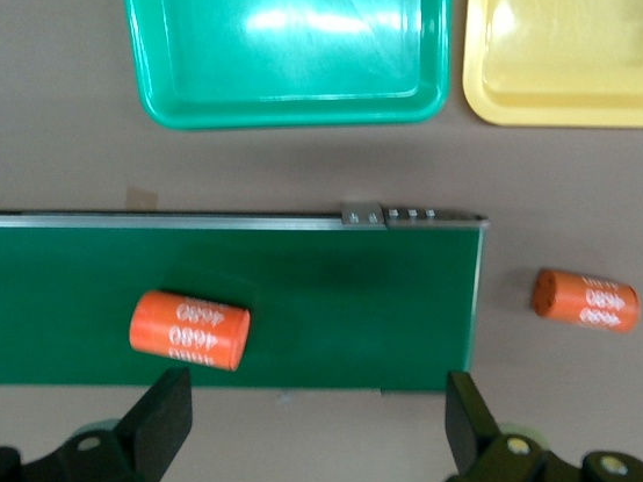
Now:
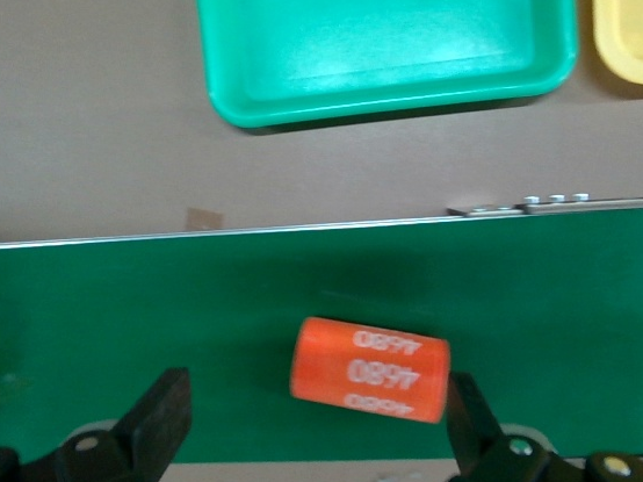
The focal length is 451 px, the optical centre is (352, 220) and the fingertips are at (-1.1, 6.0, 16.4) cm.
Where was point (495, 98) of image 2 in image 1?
[380, 121]
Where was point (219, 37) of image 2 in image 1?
[149, 47]
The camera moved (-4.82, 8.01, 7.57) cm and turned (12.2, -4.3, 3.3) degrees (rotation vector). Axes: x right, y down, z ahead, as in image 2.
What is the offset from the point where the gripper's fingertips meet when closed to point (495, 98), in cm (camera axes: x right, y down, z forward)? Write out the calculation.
In image 1: (380, 121)
Lens distortion: small
Without the rotation = (380, 121) rotated by (-12.2, 4.3, -3.3) degrees = (410, 216)
Disparity in y = 216 - 98 = 118 px
Pixels from centre = 216 - 220 = -4 px
Depth = (focal length · move down - pixels from centre · move ahead) / disparity = (451 · 8.01 - (-4) · 7.57) / 118 = (3612.51 - (-30.28)) / 118 = 3642.79 / 118 = 30.9 cm
Right of the camera = (x - centre x) · depth / focal length = (495 - 352) · 30.9 / 451 = 9.8 cm
Down from the camera = (y - centre y) · depth / focal length = (98 - 220) · 30.9 / 451 = -8.4 cm
From the fingertips = (right, down, depth) - fingertips = (9.8, -8.4, 30.9) - (-1.1, 6.0, 16.4) = (10.9, -14.4, 14.5) cm
Would the fingertips close on that exact spot? no
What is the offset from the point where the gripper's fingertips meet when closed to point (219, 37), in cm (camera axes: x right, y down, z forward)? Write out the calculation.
In image 1: (149, 47)
Lens distortion: small
Without the rotation = (149, 47) rotated by (-12.2, 4.3, -3.3) degrees = (192, 164)
Disparity in y = 164 - 37 = 127 px
Pixels from centre = 164 - 220 = -56 px
Depth = (focal length · move down - pixels from centre · move ahead) / disparity = (451 · 8.01 - (-56) · 7.57) / 127 = (3612.51 - (-423.92)) / 127 = 4036.43 / 127 = 31.8 cm
Right of the camera = (x - centre x) · depth / focal length = (219 - 352) · 31.8 / 451 = -9.4 cm
Down from the camera = (y - centre y) · depth / focal length = (37 - 220) · 31.8 / 451 = -12.9 cm
From the fingertips = (right, down, depth) - fingertips = (-9.4, -12.9, 31.8) - (-1.1, 6.0, 16.4) = (-8.3, -18.9, 15.4) cm
Would the fingertips close on that exact spot? no
